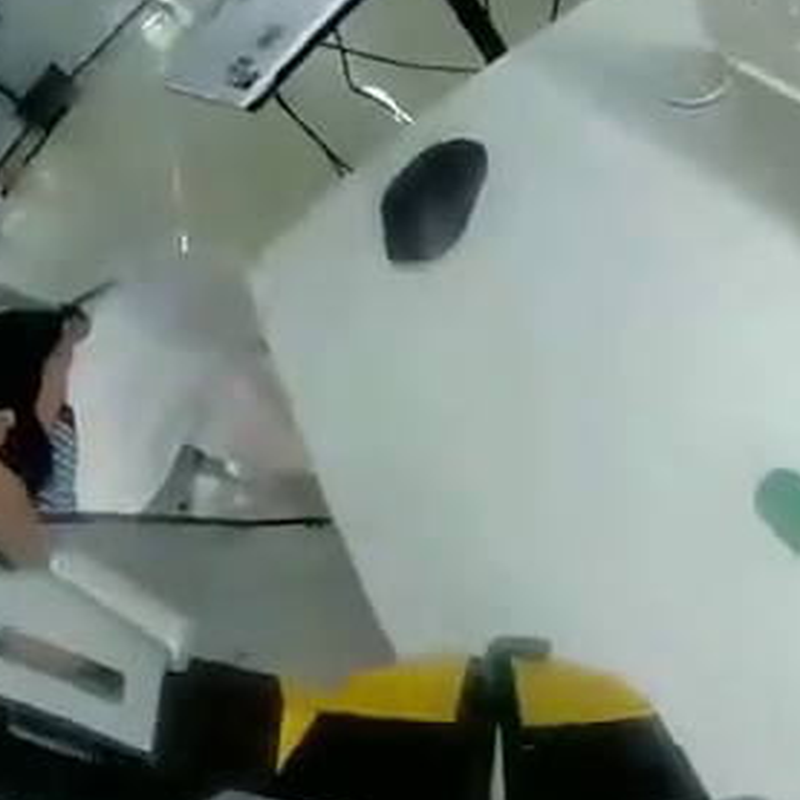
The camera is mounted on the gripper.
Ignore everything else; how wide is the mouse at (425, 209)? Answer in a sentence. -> To fit around the mouse at (425, 209), the fingers should spread 6.2 centimeters.
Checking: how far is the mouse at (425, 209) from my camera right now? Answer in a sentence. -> The depth of the mouse at (425, 209) is 39.4 centimeters.
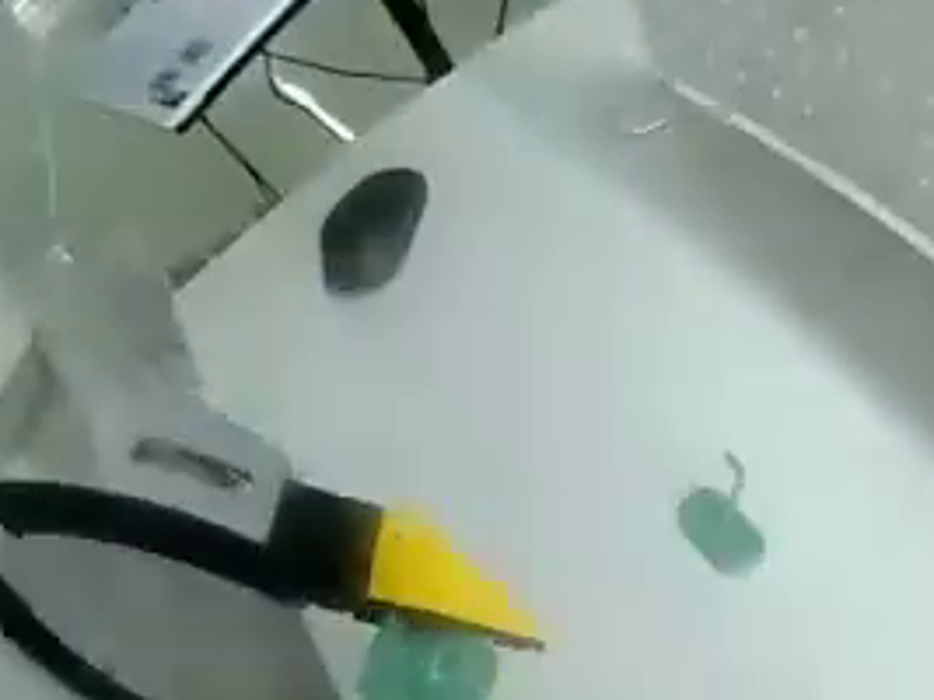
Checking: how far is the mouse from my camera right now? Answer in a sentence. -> The depth of the mouse is 48.0 centimeters.
